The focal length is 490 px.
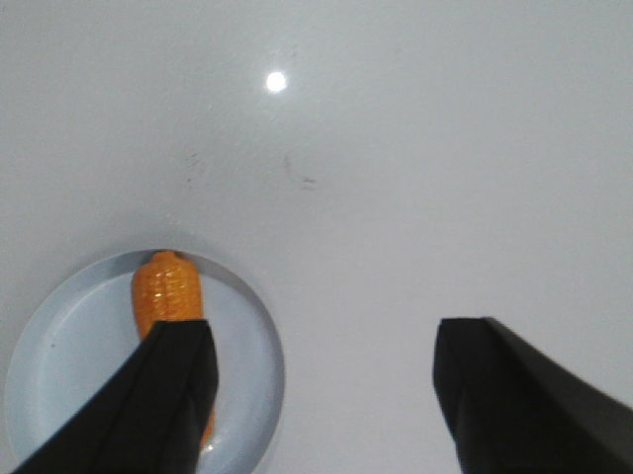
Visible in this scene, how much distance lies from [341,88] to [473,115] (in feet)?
0.371

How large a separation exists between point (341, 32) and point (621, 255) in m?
0.295

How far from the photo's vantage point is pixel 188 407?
9.2 cm

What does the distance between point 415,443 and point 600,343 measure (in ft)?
0.550

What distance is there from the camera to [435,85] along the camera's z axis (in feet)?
1.353

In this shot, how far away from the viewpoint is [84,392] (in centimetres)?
33.9

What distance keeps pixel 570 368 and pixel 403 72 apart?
0.271 metres

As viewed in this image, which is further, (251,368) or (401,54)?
(401,54)

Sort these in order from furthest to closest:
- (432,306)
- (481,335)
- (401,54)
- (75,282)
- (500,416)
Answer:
(401,54)
(432,306)
(75,282)
(481,335)
(500,416)

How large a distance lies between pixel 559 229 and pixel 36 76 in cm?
43.0

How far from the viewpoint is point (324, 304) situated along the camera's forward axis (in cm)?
36.7

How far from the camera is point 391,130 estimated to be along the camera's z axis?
400mm

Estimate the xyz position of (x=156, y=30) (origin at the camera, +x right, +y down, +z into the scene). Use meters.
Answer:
(-0.126, -0.157, 0.394)

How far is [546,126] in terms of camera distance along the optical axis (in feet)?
1.367

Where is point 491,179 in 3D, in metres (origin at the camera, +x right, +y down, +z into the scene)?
(0.146, -0.038, 0.402)

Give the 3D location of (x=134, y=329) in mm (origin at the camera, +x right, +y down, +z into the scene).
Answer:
(-128, 74, 350)

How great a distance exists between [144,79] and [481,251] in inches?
11.76

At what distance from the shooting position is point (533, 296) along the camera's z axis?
38.6cm

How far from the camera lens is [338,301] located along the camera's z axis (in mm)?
369

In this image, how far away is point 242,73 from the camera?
1.298ft

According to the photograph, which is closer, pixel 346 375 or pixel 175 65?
pixel 346 375

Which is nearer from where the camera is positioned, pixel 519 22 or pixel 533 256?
pixel 533 256

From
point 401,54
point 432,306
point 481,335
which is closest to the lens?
point 481,335
